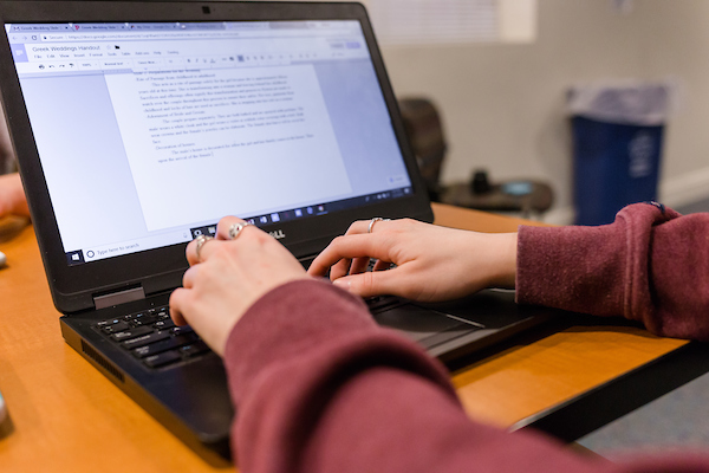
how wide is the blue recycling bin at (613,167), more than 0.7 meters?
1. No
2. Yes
1.
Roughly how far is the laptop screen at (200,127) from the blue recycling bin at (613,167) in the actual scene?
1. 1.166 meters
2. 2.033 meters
2.
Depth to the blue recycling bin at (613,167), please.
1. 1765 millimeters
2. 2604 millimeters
2.
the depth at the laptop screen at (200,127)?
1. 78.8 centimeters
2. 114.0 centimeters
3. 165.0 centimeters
1.
